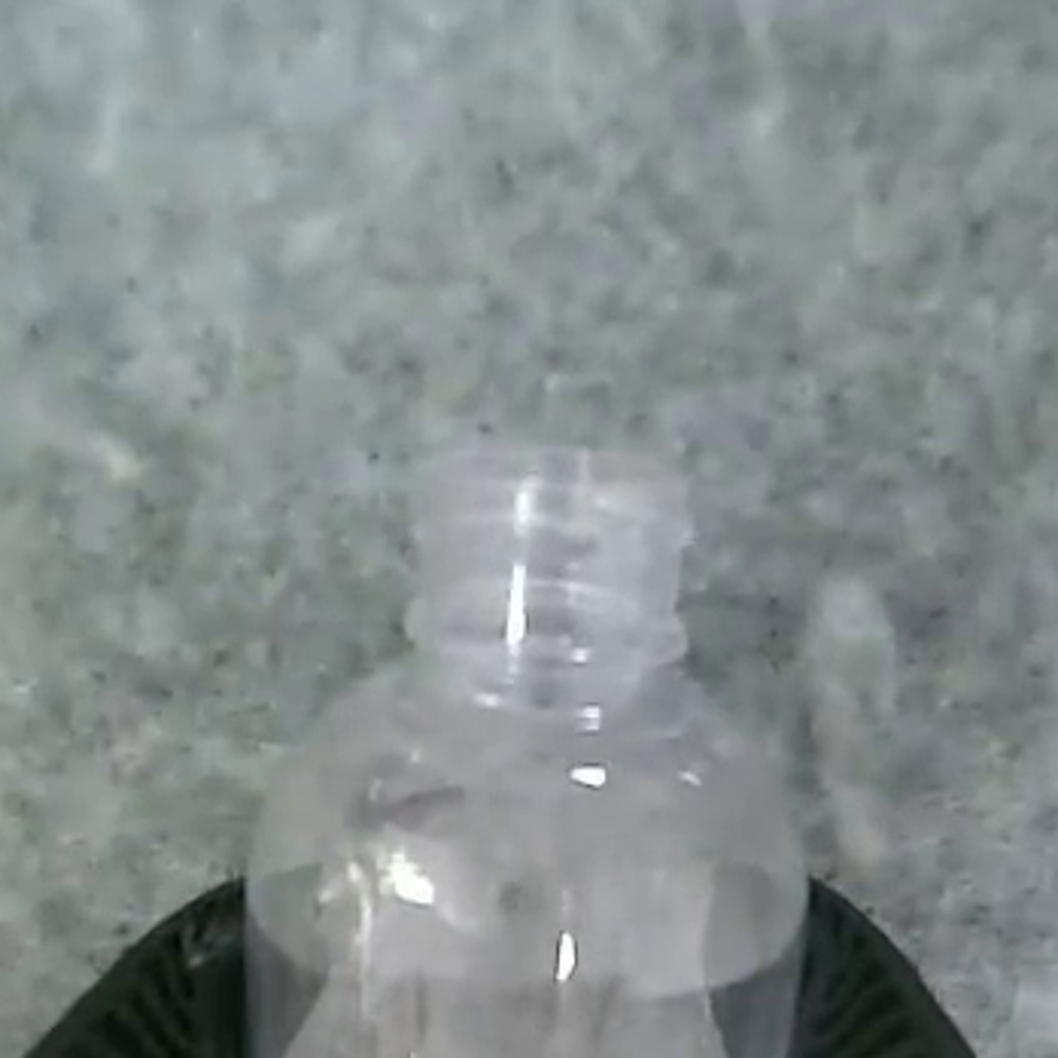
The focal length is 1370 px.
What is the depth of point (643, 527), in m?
0.111
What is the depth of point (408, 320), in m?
0.108
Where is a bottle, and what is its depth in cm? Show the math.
Location: (527, 883)
Edge pixels: (251, 927), (798, 945)
Span in the image = √((798 - 251)² + (945 - 927)²) = 547 px
Physical span ≈ 4.6 cm
Depth = focal length × physical span / span in the image = 1370 × 4.6 / 547 = 11.5 cm
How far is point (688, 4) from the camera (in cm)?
10.0
